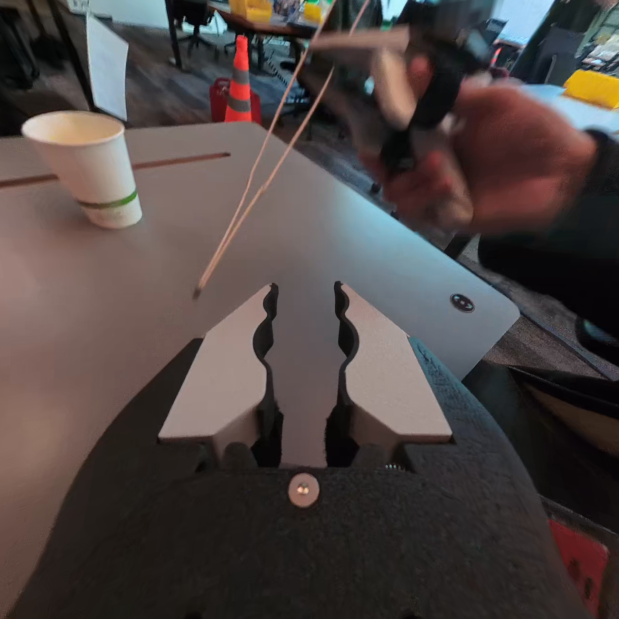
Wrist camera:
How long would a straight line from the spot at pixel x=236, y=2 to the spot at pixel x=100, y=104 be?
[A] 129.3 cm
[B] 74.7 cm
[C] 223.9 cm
[A]
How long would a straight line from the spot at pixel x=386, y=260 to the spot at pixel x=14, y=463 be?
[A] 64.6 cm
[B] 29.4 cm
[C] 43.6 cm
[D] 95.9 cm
[C]
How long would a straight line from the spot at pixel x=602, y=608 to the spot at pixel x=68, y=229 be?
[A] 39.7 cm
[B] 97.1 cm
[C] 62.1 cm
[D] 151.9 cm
[C]
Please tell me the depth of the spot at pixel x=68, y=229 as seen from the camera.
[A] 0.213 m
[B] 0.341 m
[B]
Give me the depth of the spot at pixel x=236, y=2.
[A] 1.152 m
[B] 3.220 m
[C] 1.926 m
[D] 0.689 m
[C]
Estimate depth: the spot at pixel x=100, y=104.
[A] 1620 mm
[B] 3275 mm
[A]
